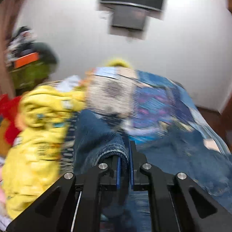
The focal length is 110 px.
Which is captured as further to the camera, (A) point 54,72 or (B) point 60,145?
(A) point 54,72

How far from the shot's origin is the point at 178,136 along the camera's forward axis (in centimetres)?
32.2

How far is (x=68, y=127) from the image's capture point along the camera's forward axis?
35.0 centimetres

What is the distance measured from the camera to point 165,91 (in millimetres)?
590

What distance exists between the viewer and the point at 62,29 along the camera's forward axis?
0.997 m

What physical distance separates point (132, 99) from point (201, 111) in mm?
1830

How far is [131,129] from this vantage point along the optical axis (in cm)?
46.5

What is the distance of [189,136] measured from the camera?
345 mm

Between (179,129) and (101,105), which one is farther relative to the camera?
(101,105)

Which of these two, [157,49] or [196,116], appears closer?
[196,116]

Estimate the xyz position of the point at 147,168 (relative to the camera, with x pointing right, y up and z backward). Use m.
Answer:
(0.022, -0.039, -0.075)

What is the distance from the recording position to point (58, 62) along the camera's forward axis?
51.32 inches

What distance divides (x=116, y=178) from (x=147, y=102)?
1.684 feet

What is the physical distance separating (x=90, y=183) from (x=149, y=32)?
1.472m

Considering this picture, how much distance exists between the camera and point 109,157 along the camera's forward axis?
0.319 ft

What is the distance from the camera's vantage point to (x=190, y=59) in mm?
1152

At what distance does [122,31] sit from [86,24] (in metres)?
0.448

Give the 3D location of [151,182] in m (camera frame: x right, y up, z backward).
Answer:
(0.023, -0.045, -0.063)

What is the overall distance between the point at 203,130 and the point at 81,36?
153.7 cm

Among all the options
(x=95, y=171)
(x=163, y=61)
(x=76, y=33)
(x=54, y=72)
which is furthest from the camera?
(x=54, y=72)

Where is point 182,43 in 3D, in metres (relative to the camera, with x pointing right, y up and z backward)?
(0.840, 0.953, -1.033)

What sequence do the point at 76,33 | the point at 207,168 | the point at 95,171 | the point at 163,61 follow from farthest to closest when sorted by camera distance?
the point at 163,61, the point at 76,33, the point at 207,168, the point at 95,171

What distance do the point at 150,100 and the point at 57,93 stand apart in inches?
17.35
